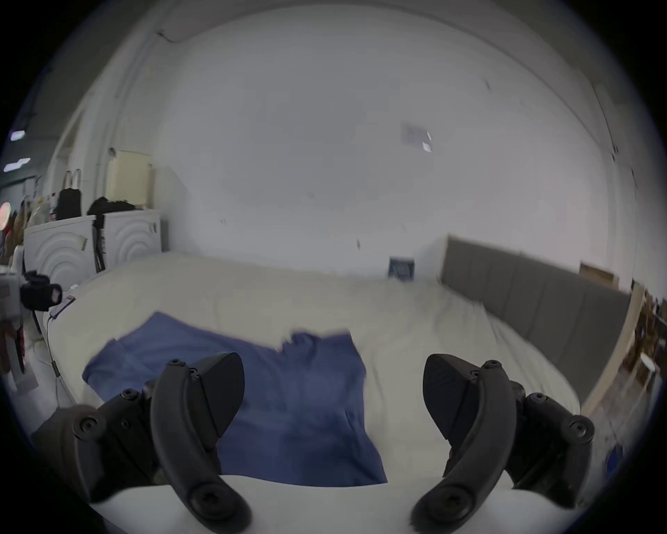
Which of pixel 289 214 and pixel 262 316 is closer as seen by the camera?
pixel 262 316

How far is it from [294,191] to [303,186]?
6.7cm

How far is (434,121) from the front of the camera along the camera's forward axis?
3.470 ft

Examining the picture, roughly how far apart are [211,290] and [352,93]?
1515 millimetres

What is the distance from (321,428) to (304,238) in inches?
45.11

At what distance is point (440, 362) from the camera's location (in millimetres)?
83

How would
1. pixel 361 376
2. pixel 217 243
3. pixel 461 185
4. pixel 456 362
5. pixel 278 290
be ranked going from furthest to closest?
pixel 217 243 → pixel 461 185 → pixel 278 290 → pixel 361 376 → pixel 456 362

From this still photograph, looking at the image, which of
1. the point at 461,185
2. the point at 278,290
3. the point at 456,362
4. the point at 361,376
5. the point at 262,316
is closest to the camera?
the point at 456,362

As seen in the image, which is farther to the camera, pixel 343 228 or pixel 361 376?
pixel 343 228

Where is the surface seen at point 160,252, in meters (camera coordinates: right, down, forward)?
(-1.439, -0.123, 1.224)

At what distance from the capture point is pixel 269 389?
0.337 metres

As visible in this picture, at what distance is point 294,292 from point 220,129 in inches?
55.42

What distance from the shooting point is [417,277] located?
1318 mm

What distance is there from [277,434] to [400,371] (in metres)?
0.324

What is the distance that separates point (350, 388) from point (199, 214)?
1582 mm

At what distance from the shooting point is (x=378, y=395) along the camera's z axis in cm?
35.7

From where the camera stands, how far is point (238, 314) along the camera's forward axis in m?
0.592

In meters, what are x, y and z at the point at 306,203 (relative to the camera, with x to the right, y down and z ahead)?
(-0.176, -0.421, 1.245)

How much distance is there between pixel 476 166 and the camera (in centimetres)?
110.9

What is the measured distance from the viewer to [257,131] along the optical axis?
1132mm

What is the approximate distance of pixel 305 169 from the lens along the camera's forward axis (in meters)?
1.195

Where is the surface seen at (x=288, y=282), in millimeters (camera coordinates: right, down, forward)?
(-227, 74, 973)

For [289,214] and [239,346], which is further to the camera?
[289,214]
